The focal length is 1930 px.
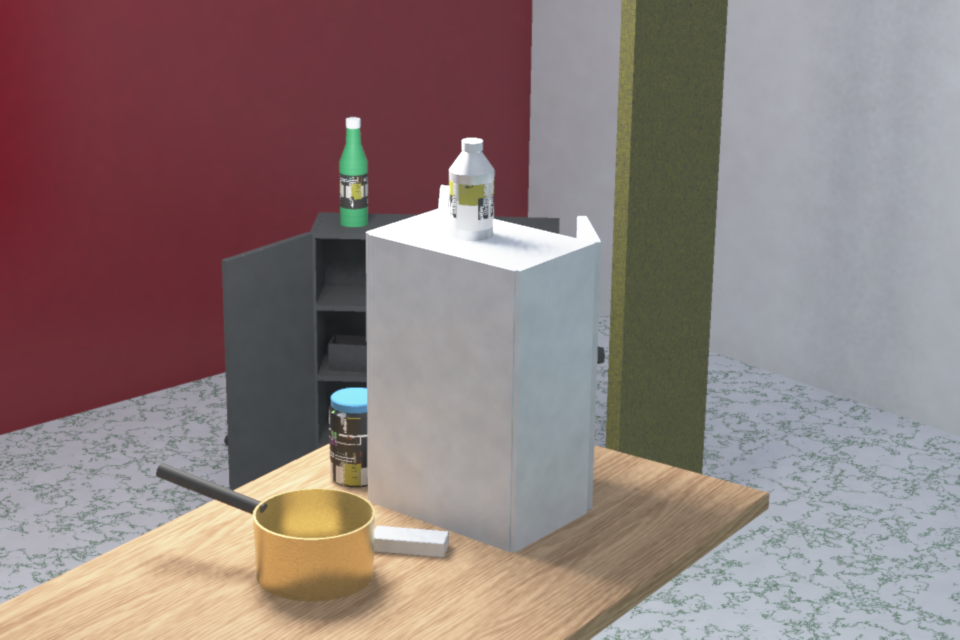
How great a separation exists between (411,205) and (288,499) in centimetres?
327.6

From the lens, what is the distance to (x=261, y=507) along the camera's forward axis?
2717 millimetres

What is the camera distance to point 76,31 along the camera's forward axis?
5.02 m

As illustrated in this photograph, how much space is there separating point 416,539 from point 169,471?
14.48 inches

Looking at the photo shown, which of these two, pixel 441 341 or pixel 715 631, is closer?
pixel 441 341

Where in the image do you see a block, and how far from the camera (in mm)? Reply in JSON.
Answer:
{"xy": [411, 541], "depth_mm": 2778}

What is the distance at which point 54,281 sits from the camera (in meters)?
5.17

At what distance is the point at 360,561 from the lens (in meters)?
2.66

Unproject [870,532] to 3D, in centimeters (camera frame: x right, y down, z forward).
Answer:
(94.4, 51.4, 466.0)

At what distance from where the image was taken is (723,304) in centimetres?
578.5

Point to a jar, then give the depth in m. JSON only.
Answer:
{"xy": [349, 437], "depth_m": 2.976}

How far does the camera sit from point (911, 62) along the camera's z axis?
16.743 feet

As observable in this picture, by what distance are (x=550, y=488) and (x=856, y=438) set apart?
2558 millimetres

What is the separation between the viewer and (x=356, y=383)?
438.6cm

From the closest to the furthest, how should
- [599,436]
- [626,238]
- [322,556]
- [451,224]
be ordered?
1. [322,556]
2. [451,224]
3. [626,238]
4. [599,436]

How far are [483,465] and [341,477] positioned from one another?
310 millimetres

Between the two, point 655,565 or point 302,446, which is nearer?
point 655,565

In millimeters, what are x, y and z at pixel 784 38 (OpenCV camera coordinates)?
(854, -789, 5400)

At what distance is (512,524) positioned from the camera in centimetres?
278.6
